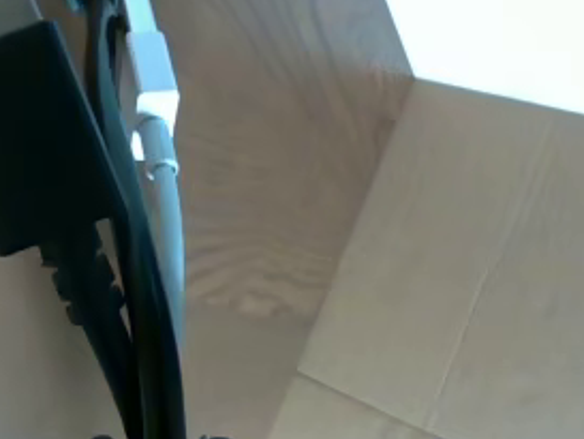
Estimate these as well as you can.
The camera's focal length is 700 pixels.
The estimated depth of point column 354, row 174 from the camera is 85 cm.
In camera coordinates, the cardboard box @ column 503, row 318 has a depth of 85 cm.
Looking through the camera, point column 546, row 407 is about 82 cm away.
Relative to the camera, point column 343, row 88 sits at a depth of 72 cm.
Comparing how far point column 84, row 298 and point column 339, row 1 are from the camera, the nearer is point column 84, row 298.
